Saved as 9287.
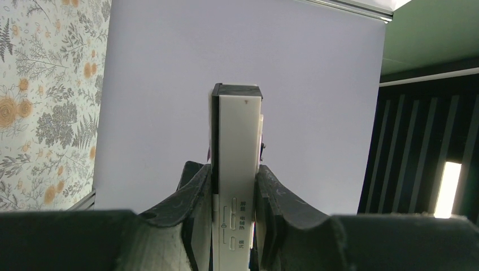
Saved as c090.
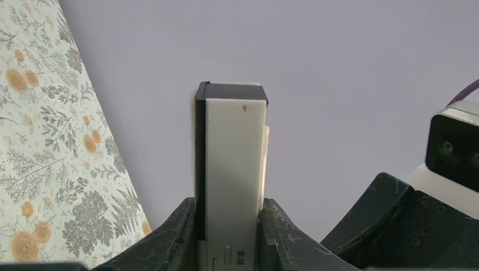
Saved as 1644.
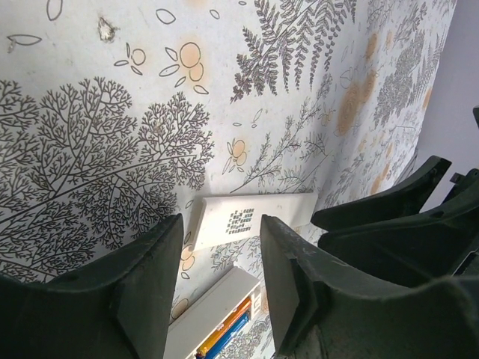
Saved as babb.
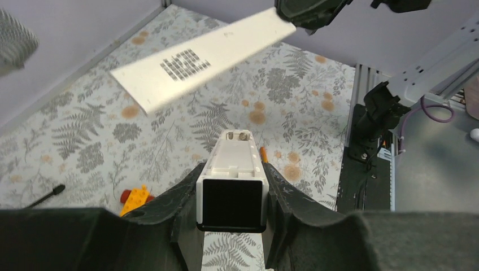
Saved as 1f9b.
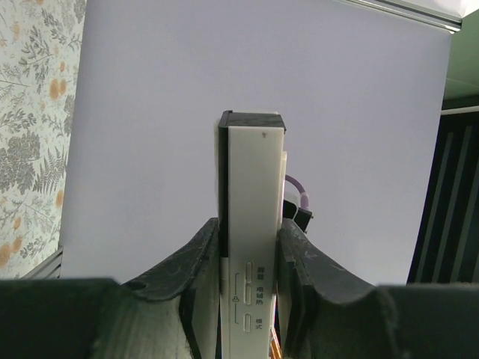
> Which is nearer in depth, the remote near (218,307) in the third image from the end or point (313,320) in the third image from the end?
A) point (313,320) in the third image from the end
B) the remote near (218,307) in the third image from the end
A)
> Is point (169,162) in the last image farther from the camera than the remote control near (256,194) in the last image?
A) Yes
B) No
A)
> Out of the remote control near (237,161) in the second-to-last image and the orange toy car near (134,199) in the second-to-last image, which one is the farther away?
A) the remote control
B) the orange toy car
B)
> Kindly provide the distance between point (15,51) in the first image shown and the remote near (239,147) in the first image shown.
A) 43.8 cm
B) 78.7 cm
A)
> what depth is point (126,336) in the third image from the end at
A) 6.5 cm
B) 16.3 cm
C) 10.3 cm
A)
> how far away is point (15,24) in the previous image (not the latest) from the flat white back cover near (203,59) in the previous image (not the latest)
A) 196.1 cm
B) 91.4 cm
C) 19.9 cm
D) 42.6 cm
C)
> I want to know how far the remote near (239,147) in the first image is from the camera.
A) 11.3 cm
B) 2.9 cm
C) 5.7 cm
A)
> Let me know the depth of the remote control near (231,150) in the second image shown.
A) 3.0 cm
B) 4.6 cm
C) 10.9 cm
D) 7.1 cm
C)
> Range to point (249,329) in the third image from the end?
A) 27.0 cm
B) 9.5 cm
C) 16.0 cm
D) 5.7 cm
A)
